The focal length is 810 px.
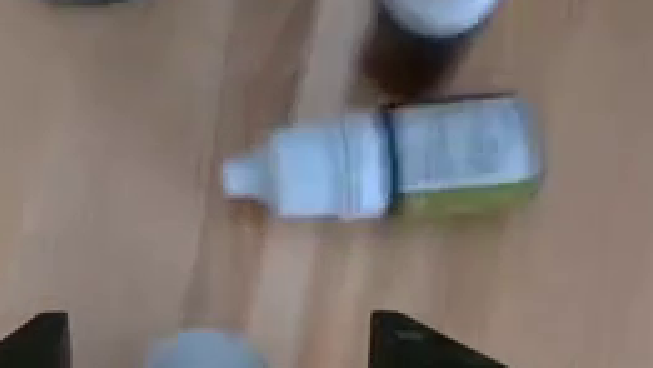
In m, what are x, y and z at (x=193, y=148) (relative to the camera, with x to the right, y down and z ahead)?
(-0.025, -0.007, 0.152)

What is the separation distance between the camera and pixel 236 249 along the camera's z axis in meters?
0.147

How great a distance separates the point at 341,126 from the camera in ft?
0.453

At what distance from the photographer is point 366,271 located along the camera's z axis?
0.148 metres

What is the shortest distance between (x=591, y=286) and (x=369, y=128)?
0.160 ft

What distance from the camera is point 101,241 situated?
0.146 meters

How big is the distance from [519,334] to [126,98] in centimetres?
8.2

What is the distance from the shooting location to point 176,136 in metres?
0.152

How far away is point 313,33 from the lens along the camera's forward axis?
160 millimetres

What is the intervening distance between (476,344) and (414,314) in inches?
0.44

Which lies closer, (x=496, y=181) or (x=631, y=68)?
(x=496, y=181)

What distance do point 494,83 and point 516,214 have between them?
2.5 cm

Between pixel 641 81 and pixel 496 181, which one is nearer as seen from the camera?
pixel 496 181

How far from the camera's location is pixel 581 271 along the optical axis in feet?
0.498

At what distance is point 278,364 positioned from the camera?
0.143 m

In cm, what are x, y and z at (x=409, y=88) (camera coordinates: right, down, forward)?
(1.4, -1.7, 15.3)

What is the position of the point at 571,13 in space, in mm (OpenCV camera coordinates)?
(44, -32, 166)

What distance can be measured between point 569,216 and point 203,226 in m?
0.064

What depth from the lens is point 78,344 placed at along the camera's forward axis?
0.460 feet

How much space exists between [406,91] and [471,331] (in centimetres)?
4.4
